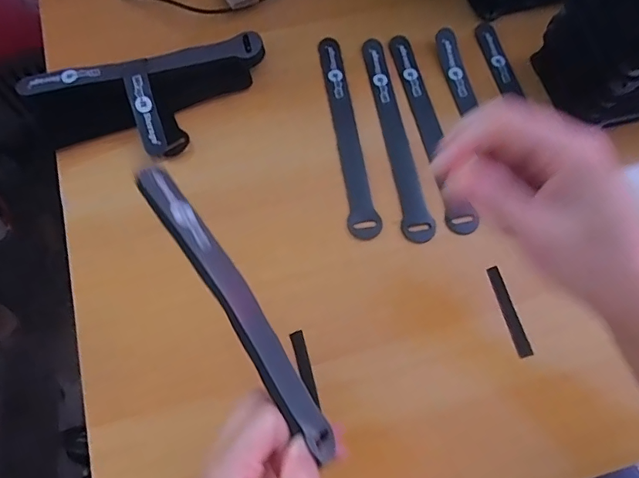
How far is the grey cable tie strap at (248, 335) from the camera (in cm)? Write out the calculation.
Edges: (149, 166), (331, 459)
Physical size ≈ 19.4 cm
Apparent size = √((331 − 149)² + (459 − 166)²) = 345 px
Focal length ≈ 480 px
Distance from the camera = focal length × physical size / apparent size = 480 × 19.4 / 345 = 27.0 cm
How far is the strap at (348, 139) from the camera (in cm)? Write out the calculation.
Edges: (327, 37), (367, 239)
Physical size ≈ 17.9 cm
Apparent size = √((367 − 327)² + (239 − 37)²) = 206 px
Distance from the camera = focal length × physical size / apparent size = 480 × 17.9 / 206 = 41.7 cm
